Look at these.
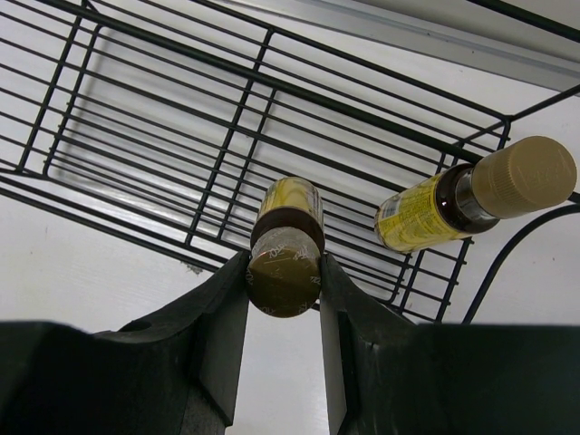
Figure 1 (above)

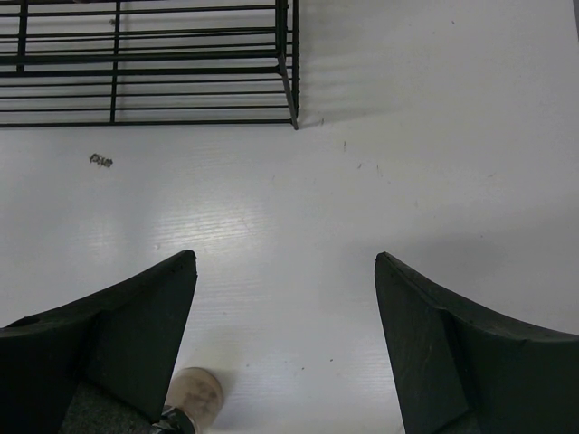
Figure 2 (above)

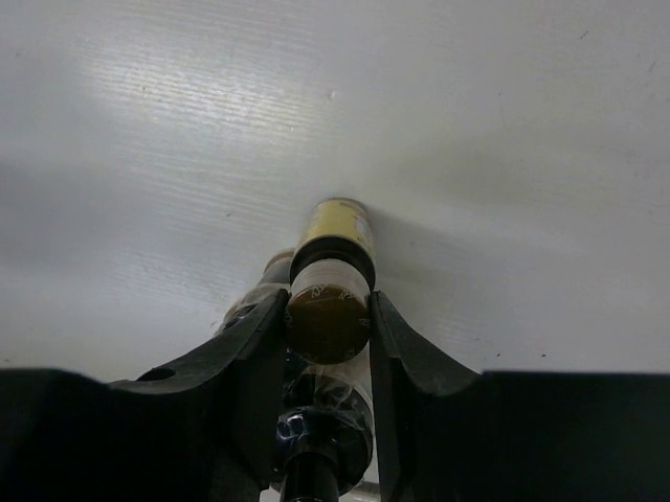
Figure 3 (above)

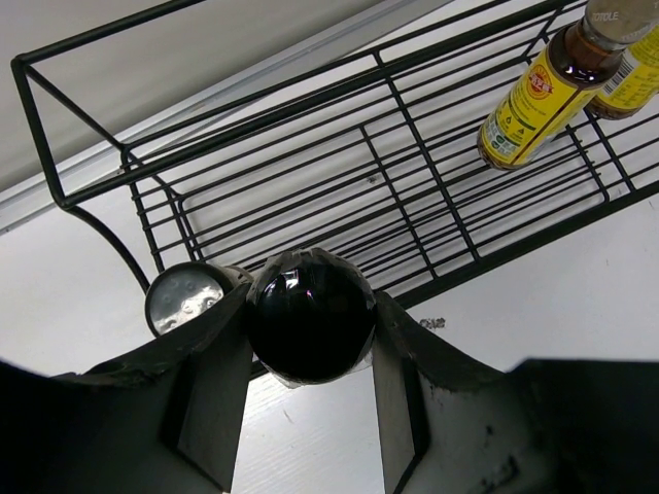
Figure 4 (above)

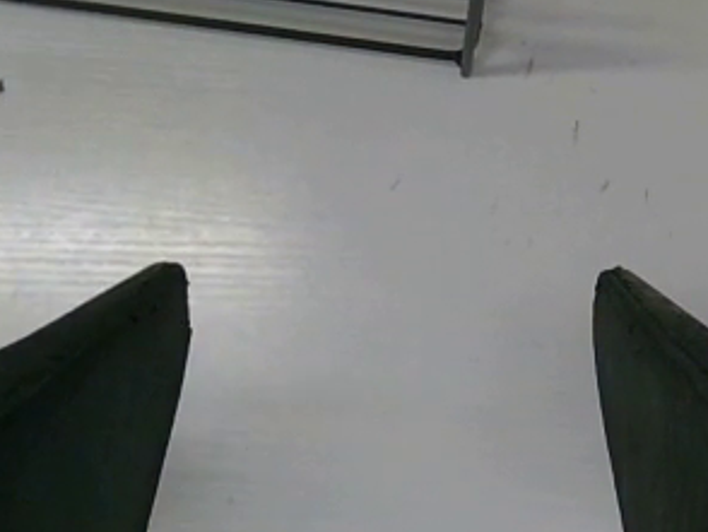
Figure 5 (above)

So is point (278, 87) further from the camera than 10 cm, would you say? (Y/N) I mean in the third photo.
Y.
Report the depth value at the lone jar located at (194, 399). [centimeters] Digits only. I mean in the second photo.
35.4
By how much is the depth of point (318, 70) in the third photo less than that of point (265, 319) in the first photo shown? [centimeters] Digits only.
16.8
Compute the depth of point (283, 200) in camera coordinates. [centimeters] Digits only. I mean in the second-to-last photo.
44.0
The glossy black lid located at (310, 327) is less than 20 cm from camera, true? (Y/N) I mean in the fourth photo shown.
Y.
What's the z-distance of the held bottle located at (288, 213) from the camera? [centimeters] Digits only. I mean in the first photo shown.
17.1
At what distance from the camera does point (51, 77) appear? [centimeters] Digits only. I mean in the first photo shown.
41.4
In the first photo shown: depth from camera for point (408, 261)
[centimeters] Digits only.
41.7
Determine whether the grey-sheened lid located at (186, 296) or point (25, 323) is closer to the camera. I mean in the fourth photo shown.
grey-sheened lid located at (186, 296)
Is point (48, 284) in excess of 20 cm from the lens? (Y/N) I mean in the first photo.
Y.
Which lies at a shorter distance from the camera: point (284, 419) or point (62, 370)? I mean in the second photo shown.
point (62, 370)
